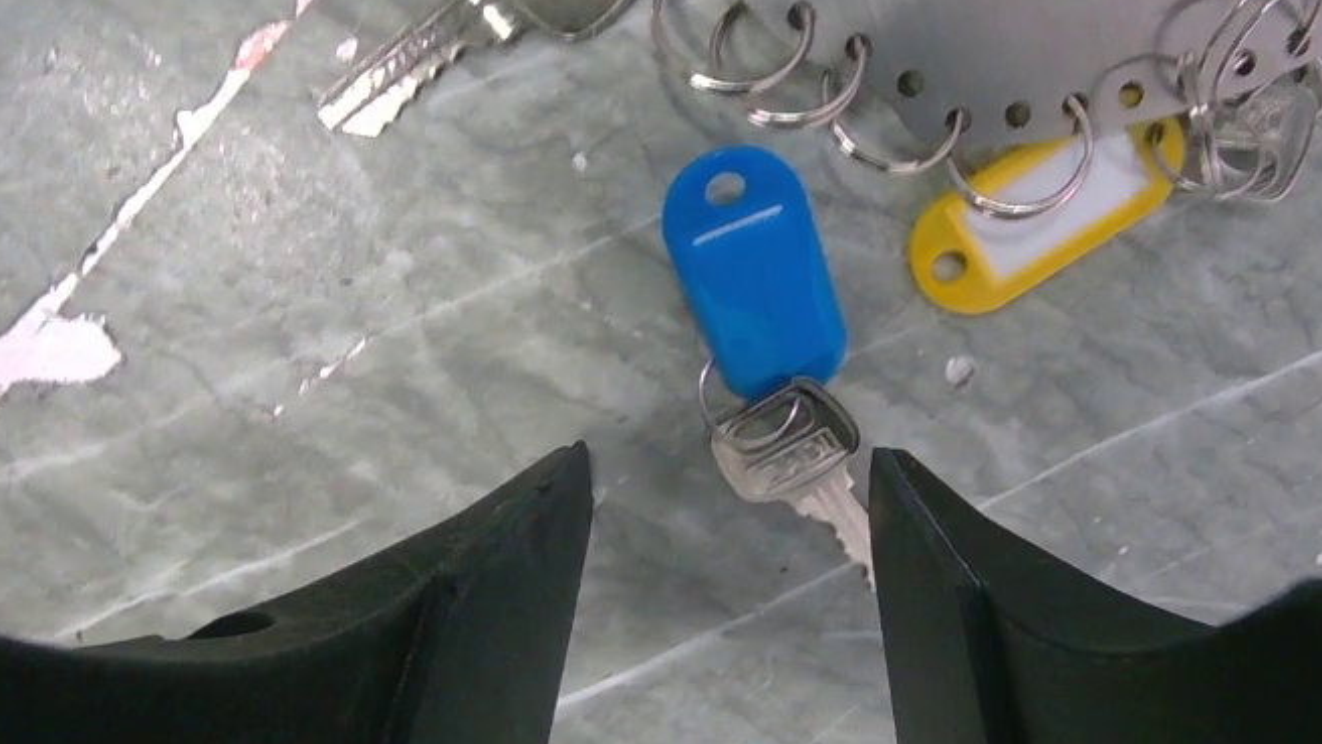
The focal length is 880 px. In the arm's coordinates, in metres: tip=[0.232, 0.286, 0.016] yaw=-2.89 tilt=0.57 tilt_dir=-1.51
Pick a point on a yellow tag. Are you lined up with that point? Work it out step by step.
Yellow tag: pixel (982, 259)
Spot straight below the gripper: (728, 460)
Gap right in the image ≈ 0.044 m
Gap up in the image ≈ 0.034 m
Image right, in the arm's axes = (cos(yaw), sin(yaw)) = (cos(-2.89), sin(-2.89)) = (-0.969, -0.249)
Image up, in the arm's axes = (-sin(yaw), cos(yaw)) = (0.249, -0.969)
Move = gap right × image right + gap up × image up = 0.044 × (-0.969, -0.249) + 0.034 × (0.249, -0.969) = (-0.034, -0.044) m
Target = tip + move = (0.232, 0.286) + (-0.034, -0.044) = (0.198, 0.242) m
Length of the move = √((-0.034)² + (-0.044)²) = 0.056 m
Lined up (within 0.02 m)? 0.056 ≥ 0.02, so no
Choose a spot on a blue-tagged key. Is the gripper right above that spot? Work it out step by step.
Blue-tagged key: pixel (744, 249)
Spot straight below the gripper: (728, 460)
Gap right in the image ≈ 0.003 m
Gap up in the image ≈ 0.039 m
Image right, in the arm's axes = (cos(yaw), sin(yaw)) = (cos(-2.89), sin(-2.89)) = (-0.969, -0.249)
Image up, in the arm's axes = (-sin(yaw), cos(yaw)) = (0.249, -0.969)
Move = gap right × image right + gap up × image up = 0.003 × (-0.969, -0.249) + 0.039 × (0.249, -0.969) = (0.007, -0.039) m
Target = tip + move = (0.232, 0.286) + (0.007, -0.039) = (0.239, 0.247) m
Length of the move = √(0.007² + (-0.039)²) = 0.040 m
Lined up (within 0.02 m)? 0.040 ≥ 0.02, so no
